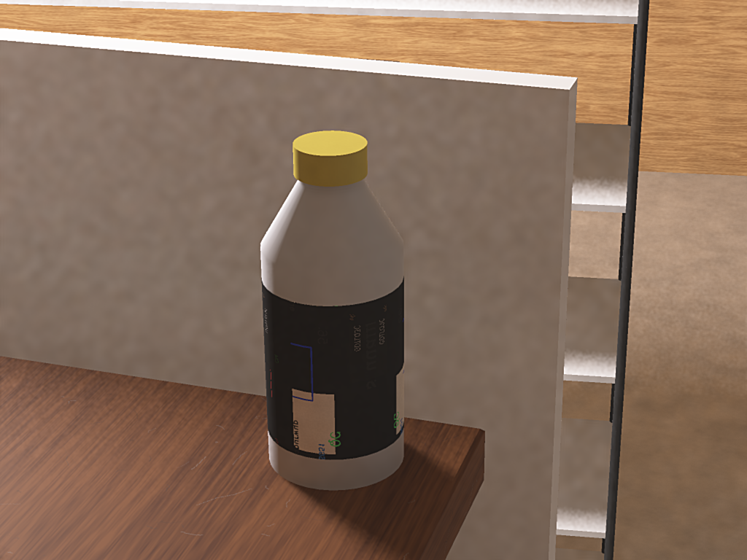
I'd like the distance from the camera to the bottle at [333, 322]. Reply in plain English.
I'd say 0.639 metres.

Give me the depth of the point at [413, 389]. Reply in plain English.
Its depth is about 0.858 metres.

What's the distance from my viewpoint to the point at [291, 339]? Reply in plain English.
0.648 metres.

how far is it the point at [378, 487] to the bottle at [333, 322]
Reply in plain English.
Looks like 0.081 metres.

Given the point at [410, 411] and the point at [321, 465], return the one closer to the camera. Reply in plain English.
The point at [321, 465] is closer.

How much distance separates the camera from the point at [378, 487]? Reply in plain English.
It's about 0.674 metres away.

